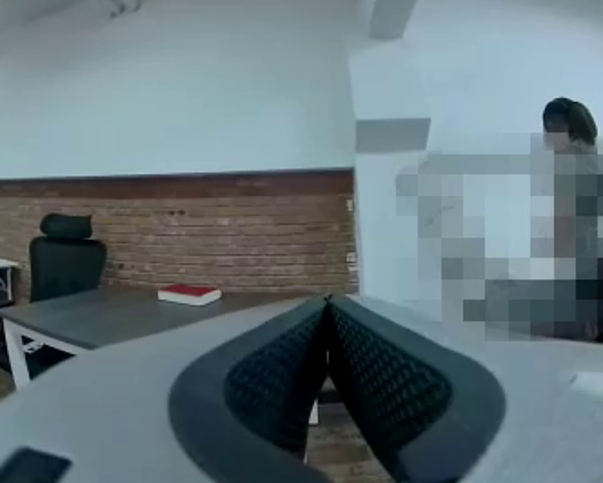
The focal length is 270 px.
Pixel column 275, row 285 farther than pixel column 264, row 300 by? Use m. Digits only.
0.29
What's the distance to pixel column 251, row 17 from the camera position? Use m. Digits only.
1.49
So which is further, pixel column 95, row 209 or pixel column 333, row 113?
pixel column 95, row 209
How far does the camera sit from pixel column 202, row 295? Use m. Digits only.
1.35
Give the 3D distance separating pixel column 333, row 113 and pixel column 111, row 0. Use m. Digits only.
2.08
Camera distance of pixel column 111, row 0? Use m. Digits only.
1.44
Not the pixel distance, the real one: how far is pixel column 95, row 209 from pixel column 202, row 295? Use m. Digits only.
1.20
In three-dimensional space, how far apart are pixel column 251, row 17 and pixel column 275, row 285? Use m. Digits only.
1.82
